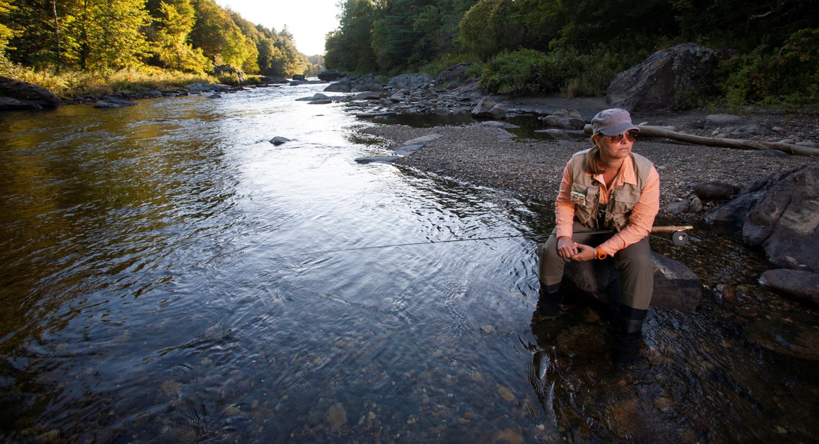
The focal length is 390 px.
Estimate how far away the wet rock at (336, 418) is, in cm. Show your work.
Opposite edges: (330, 406), (341, 426)
Real span ≈ 16.0 cm
Span in pixels = √((341 − 330)² + (426 − 406)²) = 23 px
Distance = focal length × real span ÷ span in pixels = 390 × 16.0 ÷ 23 = 271.3 cm
